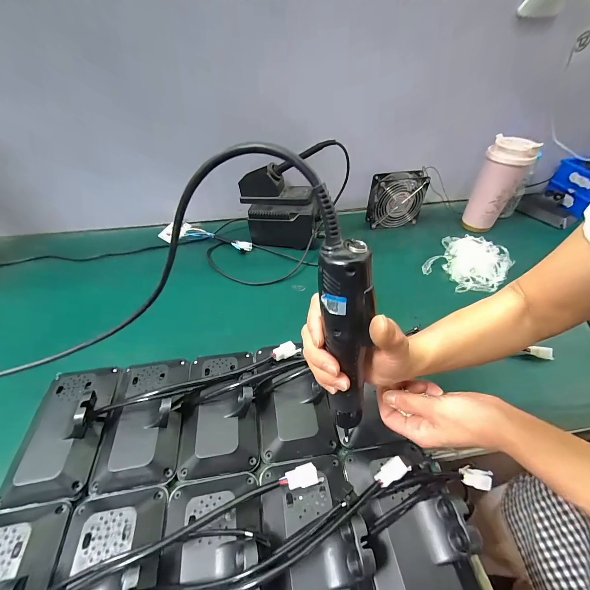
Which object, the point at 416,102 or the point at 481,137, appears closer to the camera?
the point at 416,102

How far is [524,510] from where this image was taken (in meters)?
0.505

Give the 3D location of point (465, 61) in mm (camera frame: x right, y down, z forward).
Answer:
(319, -436, 529)

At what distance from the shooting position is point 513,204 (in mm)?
707

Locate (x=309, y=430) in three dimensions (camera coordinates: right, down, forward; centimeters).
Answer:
(1.7, 15.9, 33.2)

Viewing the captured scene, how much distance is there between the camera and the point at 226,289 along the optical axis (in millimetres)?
547

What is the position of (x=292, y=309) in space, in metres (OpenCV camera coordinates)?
(-0.004, 0.028, 0.541)

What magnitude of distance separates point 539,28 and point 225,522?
0.907 meters

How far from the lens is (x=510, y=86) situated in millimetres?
596

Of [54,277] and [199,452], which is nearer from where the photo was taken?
[199,452]

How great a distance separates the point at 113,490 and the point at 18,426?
265 millimetres

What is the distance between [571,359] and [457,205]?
437 millimetres

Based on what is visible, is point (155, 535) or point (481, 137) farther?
point (481, 137)

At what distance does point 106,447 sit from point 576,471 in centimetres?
45.8

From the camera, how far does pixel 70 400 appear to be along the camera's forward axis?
35.8 cm

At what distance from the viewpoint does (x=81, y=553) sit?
9.95 inches

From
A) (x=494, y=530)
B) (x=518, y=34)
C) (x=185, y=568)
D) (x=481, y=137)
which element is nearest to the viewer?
(x=185, y=568)

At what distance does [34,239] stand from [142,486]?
0.672 meters

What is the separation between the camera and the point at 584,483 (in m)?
0.221

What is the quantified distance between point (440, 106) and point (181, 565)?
2.738 ft

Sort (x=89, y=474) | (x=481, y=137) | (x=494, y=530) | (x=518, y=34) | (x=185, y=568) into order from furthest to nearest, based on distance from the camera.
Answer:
(x=481, y=137) > (x=494, y=530) > (x=518, y=34) > (x=89, y=474) > (x=185, y=568)

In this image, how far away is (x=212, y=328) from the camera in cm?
53.8

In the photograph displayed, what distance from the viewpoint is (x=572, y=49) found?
0.553 metres
